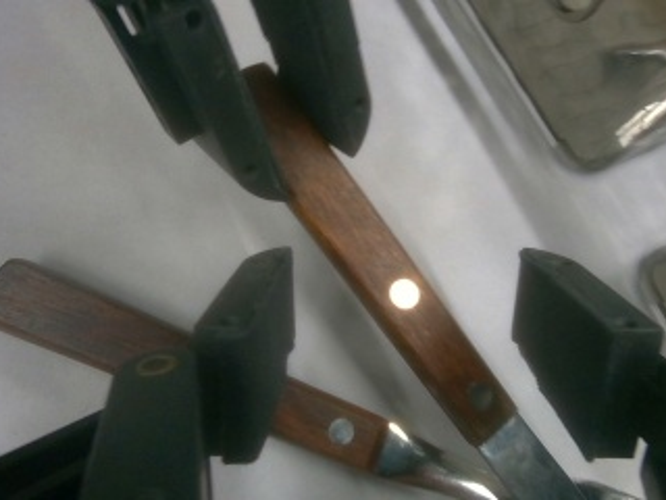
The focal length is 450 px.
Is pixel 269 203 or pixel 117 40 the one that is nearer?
pixel 117 40

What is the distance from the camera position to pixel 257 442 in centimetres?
6.5

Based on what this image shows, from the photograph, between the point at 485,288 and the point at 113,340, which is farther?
the point at 485,288

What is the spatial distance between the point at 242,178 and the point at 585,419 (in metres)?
0.072

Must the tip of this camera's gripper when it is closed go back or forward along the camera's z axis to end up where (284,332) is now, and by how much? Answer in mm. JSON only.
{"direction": "back", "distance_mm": 29}

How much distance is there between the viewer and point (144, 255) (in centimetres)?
12.4

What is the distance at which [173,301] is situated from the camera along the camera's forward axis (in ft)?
0.394

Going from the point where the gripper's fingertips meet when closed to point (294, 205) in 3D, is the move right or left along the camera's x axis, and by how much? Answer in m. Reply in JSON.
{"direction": "left", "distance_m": 0.025}

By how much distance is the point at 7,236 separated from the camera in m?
0.122

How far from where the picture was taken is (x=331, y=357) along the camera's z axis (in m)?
0.119

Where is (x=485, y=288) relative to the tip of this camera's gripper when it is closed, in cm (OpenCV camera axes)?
(2.8, 0.5, 1.8)

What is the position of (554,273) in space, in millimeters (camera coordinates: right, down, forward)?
(38, 4, 76)

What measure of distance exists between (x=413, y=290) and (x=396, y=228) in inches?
1.55

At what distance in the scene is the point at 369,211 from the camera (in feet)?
0.327

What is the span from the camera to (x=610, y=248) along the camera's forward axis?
137mm

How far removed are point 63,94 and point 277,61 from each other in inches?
3.01

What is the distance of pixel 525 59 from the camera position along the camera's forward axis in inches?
5.75

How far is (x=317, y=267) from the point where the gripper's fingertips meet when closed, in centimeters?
2.6

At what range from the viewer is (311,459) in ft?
0.362

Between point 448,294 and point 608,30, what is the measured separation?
8.2 cm

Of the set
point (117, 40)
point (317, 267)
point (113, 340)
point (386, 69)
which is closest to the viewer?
point (117, 40)

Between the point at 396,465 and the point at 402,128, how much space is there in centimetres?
9.9

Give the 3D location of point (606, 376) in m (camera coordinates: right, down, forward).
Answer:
(0.039, 0.018, 0.061)

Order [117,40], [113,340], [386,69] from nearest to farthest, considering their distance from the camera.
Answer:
[117,40]
[113,340]
[386,69]

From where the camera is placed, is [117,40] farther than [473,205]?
No

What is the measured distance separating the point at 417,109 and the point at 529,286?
0.084m

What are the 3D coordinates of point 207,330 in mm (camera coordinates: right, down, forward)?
(-17, 11, 62)
